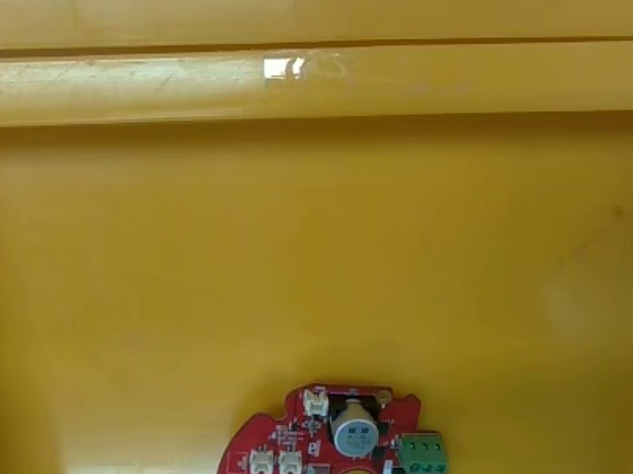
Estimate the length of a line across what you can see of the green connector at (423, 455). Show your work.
Physical size ≈ 1.8 cm
Opposite edges: (399, 455), (445, 455)
Size in pixels = 445 - 399 = 46 px
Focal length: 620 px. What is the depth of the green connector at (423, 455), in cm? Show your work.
Depth = focal length * physical size / size in pixels = 620 * 1.8 / 46 = 24.3 cm
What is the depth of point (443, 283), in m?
0.224
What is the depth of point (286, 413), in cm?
22.7
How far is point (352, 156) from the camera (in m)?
0.209
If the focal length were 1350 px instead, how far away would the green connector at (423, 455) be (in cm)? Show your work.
Depth = focal length * physical size / size in pixels = 1350 * 1.8 / 46 = 52.8 cm
